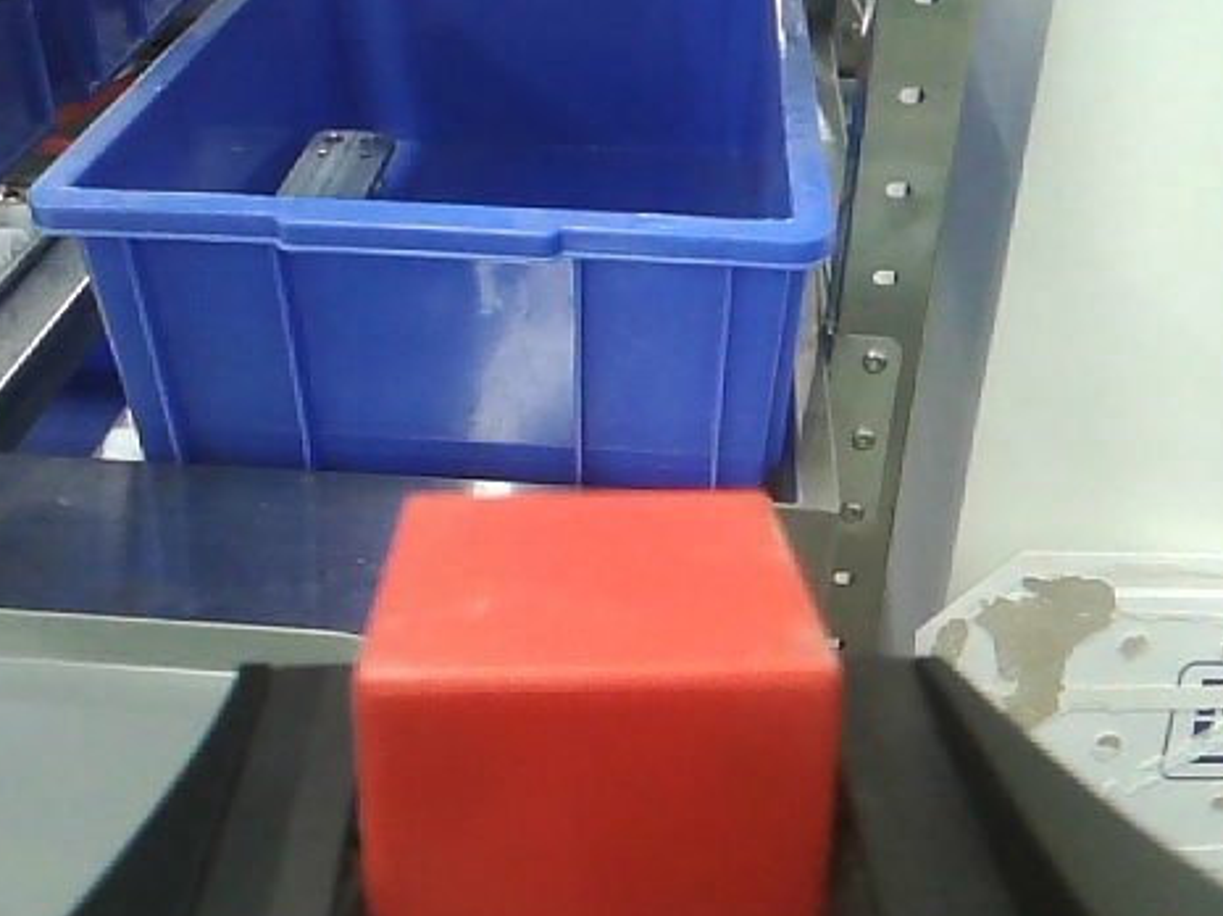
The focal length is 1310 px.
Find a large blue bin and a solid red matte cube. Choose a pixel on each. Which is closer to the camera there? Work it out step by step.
Large blue bin: at (564, 293), depth: about 57.2 cm
Solid red matte cube: at (598, 677), depth: about 8.3 cm
Depths: 8.3 < 57.2
Closer: solid red matte cube
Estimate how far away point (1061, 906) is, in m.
0.075
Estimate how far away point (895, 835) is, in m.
0.087
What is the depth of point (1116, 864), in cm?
7.8
